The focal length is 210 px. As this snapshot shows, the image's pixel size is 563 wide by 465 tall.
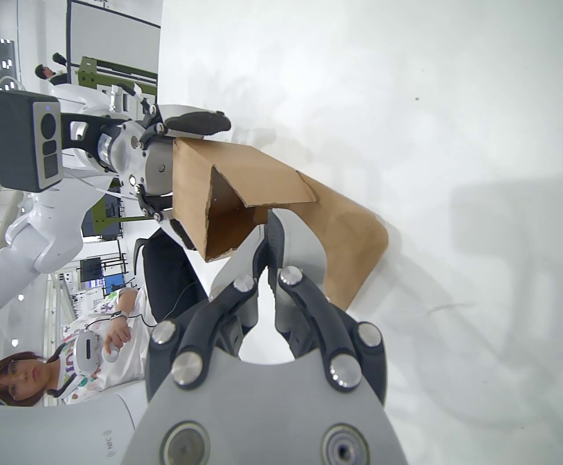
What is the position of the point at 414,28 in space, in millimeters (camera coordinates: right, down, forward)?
(78, -106, 104)

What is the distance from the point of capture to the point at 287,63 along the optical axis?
17.8 centimetres

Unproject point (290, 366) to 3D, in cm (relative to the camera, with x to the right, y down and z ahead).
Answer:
(0.5, 4.3, 6.1)

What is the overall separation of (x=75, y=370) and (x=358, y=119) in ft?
3.644

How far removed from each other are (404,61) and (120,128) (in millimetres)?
250

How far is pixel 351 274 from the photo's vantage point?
0.151 metres

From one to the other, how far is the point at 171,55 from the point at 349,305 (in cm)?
51.7

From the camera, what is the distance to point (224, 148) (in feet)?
0.599

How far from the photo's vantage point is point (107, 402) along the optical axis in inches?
13.60

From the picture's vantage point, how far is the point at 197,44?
300 millimetres

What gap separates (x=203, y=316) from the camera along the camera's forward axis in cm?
7.1

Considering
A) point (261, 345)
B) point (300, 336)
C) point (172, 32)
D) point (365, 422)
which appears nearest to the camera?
point (365, 422)

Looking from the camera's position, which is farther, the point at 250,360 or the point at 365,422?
the point at 250,360

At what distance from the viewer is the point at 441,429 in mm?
117

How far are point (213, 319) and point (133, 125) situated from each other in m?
0.211

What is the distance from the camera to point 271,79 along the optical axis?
197 mm

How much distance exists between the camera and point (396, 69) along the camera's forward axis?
116mm

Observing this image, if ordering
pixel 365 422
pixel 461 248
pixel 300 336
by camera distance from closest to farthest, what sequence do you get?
pixel 365 422 < pixel 300 336 < pixel 461 248

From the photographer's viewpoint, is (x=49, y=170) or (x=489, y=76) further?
(x=49, y=170)

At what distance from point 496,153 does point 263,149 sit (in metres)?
0.181

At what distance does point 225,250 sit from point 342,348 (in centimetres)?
14.3

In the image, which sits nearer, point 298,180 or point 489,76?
point 489,76

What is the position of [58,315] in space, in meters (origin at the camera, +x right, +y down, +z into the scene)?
(-4.967, 2.173, 4.448)
